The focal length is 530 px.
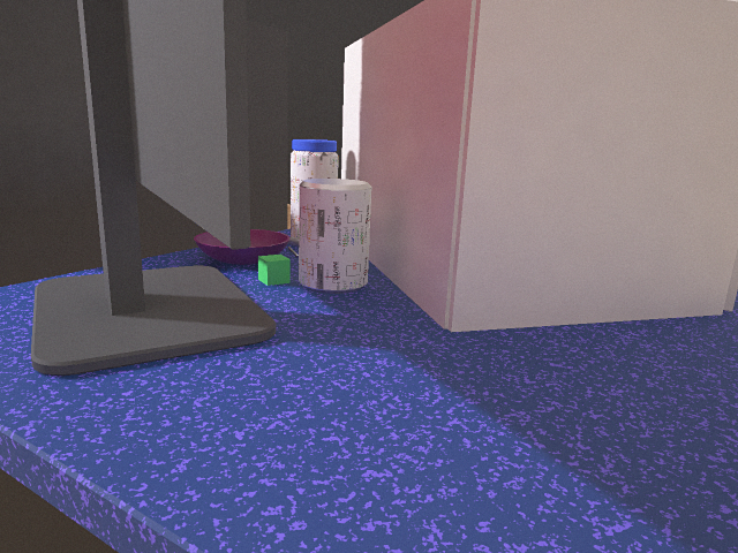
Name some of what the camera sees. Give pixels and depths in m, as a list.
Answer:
- monitor (183, 156): 0.258 m
- can (333, 234): 0.518 m
- bowl (243, 255): 0.606 m
- cube (273, 270): 0.555 m

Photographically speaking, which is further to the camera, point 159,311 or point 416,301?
point 416,301

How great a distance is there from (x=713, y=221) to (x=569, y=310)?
6.41 inches

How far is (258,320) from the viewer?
427mm

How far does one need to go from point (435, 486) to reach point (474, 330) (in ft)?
0.714

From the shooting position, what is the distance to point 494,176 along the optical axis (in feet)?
1.378

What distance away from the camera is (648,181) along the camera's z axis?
1.507ft

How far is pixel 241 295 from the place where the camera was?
0.489 m

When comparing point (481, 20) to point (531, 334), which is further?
point (531, 334)

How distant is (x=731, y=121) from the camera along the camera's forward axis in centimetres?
46.5

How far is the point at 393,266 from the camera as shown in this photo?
1.917ft

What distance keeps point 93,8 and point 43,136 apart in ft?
1.762

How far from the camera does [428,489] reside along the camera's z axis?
250 mm

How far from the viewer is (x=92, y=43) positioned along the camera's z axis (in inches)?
14.67

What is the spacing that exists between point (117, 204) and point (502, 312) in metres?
0.325

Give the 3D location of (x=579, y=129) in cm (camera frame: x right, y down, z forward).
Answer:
(17.1, -11.9, 42.8)

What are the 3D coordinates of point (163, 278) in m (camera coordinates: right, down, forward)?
(-0.207, 0.002, 0.532)
